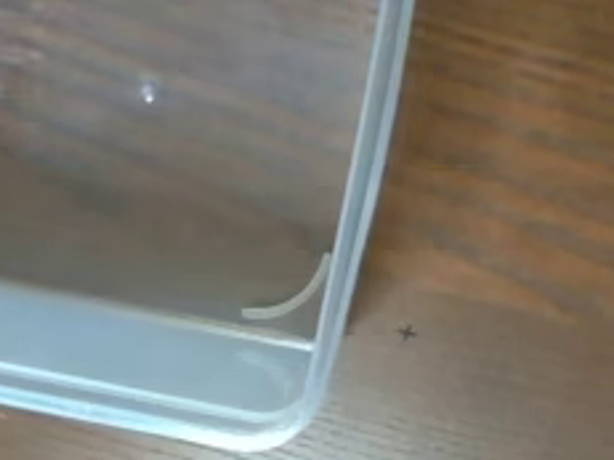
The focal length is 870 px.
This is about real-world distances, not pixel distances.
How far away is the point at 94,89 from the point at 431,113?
12.2 cm

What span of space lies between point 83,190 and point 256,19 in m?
0.088

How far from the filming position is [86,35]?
0.330 meters

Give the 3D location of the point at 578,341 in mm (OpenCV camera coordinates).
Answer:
(95, 39, 291)

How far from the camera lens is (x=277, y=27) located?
0.314m

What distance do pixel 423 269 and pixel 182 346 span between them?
91mm

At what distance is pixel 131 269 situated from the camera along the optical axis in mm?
325

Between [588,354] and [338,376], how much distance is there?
0.089 metres

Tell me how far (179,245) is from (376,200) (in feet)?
0.241

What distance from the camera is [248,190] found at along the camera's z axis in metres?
0.317

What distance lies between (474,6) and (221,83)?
93 millimetres

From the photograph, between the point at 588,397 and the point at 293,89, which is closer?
the point at 588,397

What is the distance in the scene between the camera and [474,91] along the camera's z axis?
0.984 ft

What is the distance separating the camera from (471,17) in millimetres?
300

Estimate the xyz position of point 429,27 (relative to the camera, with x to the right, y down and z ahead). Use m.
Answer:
(0.044, -0.070, 0.304)

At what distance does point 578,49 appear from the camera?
0.292 metres

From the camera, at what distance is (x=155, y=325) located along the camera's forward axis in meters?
0.322

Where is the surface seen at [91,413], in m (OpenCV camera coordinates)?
(-0.052, 0.046, 0.220)

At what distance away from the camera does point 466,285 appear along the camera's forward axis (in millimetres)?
300
